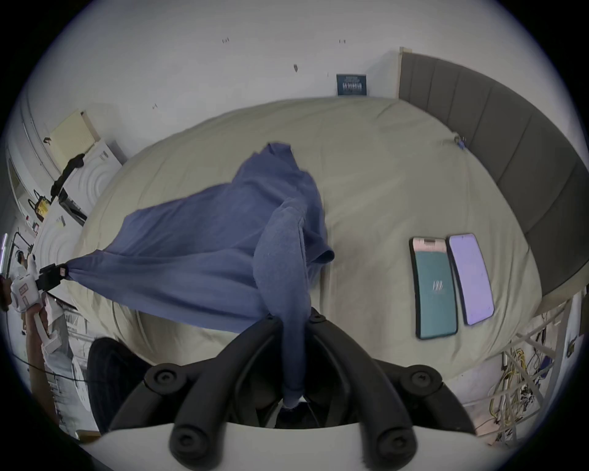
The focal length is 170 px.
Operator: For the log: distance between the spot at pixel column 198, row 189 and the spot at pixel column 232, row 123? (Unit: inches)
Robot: Approx. 18.4 in
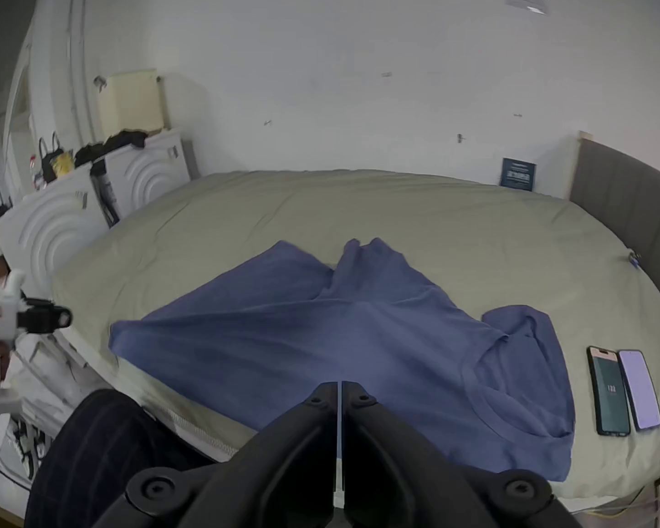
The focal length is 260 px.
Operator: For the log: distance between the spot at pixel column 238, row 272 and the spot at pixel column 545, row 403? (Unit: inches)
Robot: Approx. 23.1 in
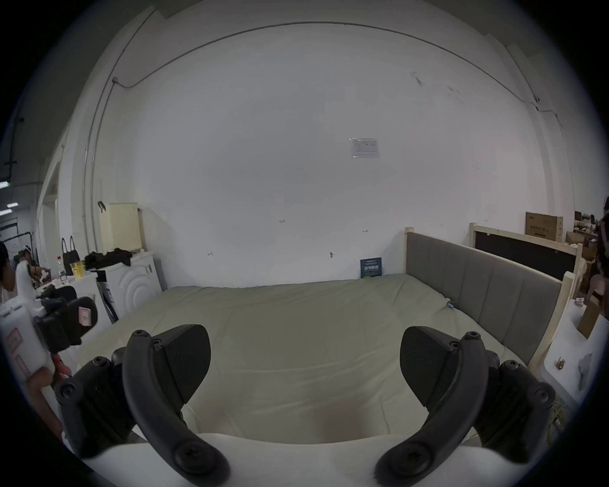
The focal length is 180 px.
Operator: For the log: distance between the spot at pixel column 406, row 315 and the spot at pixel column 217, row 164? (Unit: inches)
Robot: Approx. 62.8 in
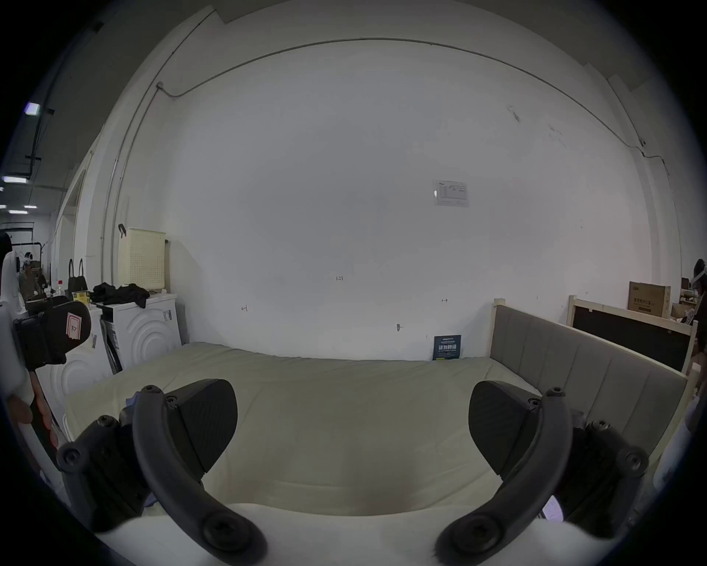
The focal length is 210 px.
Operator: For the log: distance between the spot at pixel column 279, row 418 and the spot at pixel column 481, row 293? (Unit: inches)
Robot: Approx. 48.1 in
